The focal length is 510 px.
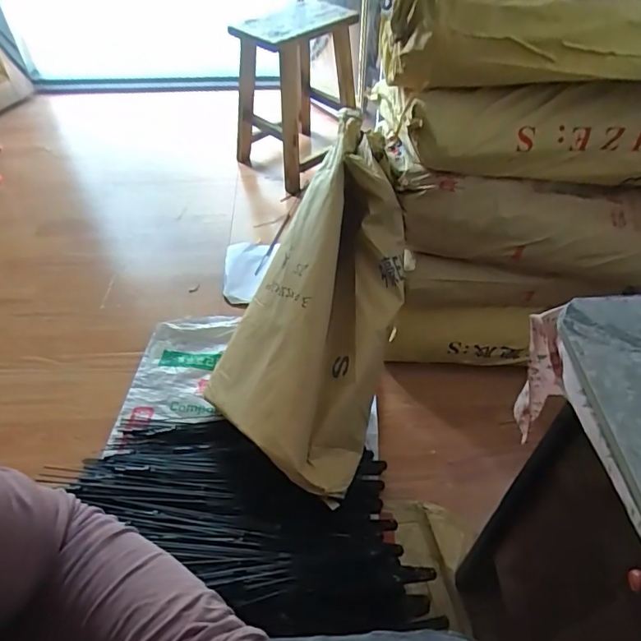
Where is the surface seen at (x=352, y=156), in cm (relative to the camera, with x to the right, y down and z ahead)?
(7.1, -35.7, 110.9)

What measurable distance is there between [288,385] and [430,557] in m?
0.46

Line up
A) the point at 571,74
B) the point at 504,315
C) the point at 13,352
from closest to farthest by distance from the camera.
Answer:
1. the point at 571,74
2. the point at 504,315
3. the point at 13,352

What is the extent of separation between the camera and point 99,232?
1927 mm

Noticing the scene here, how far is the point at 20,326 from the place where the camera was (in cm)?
158.0

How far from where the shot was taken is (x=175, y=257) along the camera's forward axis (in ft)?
5.89

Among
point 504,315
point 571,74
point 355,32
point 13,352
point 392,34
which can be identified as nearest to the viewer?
point 571,74

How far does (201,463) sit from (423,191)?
0.77 metres

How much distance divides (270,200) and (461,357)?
1147 mm

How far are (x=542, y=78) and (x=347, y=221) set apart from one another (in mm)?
485

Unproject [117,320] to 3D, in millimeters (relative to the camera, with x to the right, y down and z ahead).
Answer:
(-639, 1, 1599)

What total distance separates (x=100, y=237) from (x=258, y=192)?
67.5cm

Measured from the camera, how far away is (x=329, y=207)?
1.06 meters

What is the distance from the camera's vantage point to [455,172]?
1.06 meters

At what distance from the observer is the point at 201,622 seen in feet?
0.80

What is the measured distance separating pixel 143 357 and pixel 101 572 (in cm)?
123.4

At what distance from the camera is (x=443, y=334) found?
4.346 feet

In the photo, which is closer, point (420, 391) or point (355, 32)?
point (420, 391)

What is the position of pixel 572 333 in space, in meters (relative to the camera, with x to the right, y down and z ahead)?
(0.204, 0.010, 0.412)

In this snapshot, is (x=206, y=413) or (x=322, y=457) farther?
(x=206, y=413)

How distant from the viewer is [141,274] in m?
1.76

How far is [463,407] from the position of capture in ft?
4.31

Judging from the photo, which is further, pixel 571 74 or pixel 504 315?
pixel 504 315
